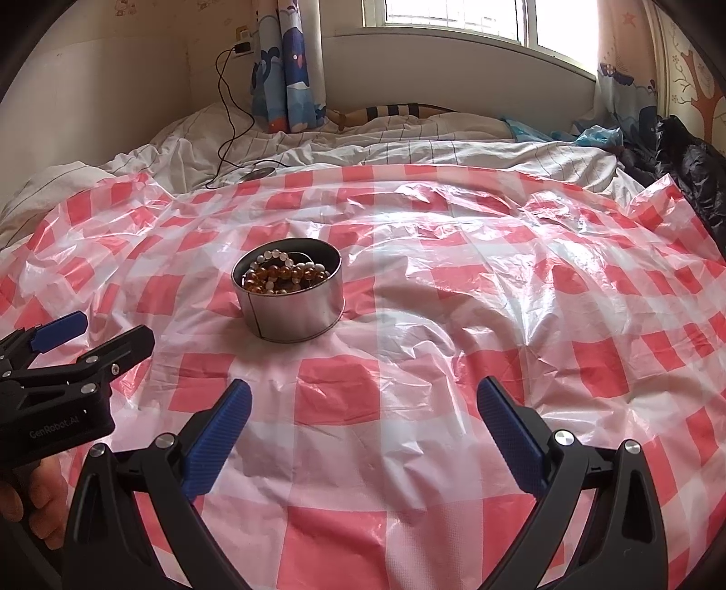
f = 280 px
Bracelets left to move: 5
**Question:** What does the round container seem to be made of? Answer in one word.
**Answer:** Metal

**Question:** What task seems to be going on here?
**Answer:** Someone seems to be using hand-held grippers to handle beaded jewellery kept in an open container.

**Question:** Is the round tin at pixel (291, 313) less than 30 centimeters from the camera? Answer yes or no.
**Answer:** yes

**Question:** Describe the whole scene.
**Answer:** A shiny red and white checked sheet is spread over what looks like a bed, with an open round container of beads on it. Black gripper jaws with blue pads reach in from the bottom and left. Behind are rumpled bedding, patterned curtains and a bright window.

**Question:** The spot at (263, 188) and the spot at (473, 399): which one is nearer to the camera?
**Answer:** The spot at (473, 399) is closest.

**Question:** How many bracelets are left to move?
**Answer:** 5 bracelets

